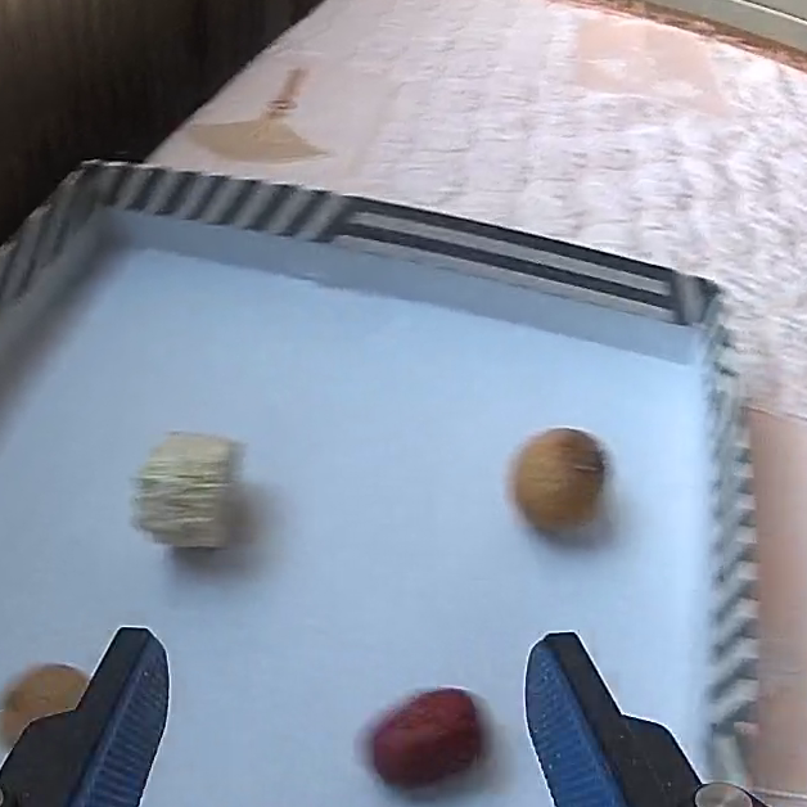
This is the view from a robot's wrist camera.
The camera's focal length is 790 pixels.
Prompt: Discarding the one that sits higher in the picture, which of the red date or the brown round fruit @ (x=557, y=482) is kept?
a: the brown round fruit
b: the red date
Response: b

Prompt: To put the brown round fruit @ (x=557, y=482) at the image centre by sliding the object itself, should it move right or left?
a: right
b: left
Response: b

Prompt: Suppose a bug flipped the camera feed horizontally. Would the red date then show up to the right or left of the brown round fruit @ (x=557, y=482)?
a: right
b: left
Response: a

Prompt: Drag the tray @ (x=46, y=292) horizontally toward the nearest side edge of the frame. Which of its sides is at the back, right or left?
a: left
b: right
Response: b

